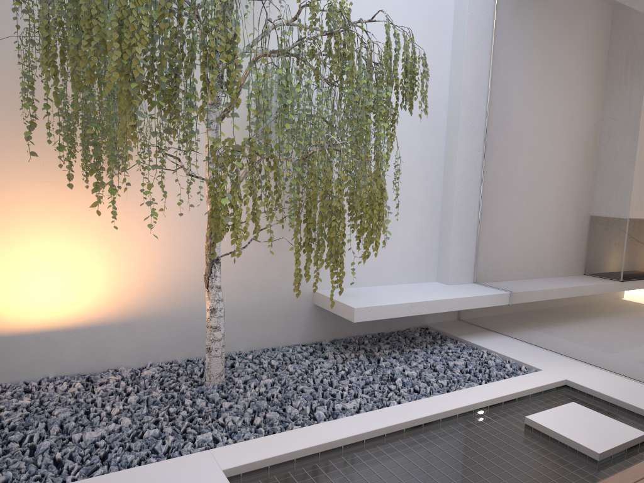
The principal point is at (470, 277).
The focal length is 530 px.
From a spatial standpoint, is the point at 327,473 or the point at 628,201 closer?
the point at 327,473

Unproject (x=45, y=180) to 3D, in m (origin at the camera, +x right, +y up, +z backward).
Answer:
(-2.41, 0.55, -2.98)

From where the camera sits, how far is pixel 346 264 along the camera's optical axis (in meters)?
4.24

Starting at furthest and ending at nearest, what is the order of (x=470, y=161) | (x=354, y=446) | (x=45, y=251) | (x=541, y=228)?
(x=470, y=161) → (x=541, y=228) → (x=45, y=251) → (x=354, y=446)

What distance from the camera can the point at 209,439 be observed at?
8.13 feet

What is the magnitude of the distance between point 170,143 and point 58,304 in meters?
1.64

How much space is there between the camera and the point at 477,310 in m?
4.85

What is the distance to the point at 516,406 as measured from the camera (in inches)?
124

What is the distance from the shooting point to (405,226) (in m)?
4.53

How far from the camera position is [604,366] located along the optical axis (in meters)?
3.77

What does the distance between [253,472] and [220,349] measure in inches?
44.5

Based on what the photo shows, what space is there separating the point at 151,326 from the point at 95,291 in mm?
383

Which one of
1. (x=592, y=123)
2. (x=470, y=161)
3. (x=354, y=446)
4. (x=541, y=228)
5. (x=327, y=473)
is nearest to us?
(x=327, y=473)

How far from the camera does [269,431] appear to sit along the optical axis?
2613 mm

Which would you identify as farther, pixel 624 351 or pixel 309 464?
pixel 624 351

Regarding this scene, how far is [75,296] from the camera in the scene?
124 inches

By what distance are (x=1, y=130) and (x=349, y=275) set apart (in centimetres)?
225

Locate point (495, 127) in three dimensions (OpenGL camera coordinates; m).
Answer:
(0.19, 1.29, -4.56)

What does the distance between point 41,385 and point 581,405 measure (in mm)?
3140

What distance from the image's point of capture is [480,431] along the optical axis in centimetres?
279

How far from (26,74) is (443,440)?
2.60 metres

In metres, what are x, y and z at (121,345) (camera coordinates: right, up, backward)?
(-2.20, -0.43, -3.34)

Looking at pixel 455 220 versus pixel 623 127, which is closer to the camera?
pixel 623 127
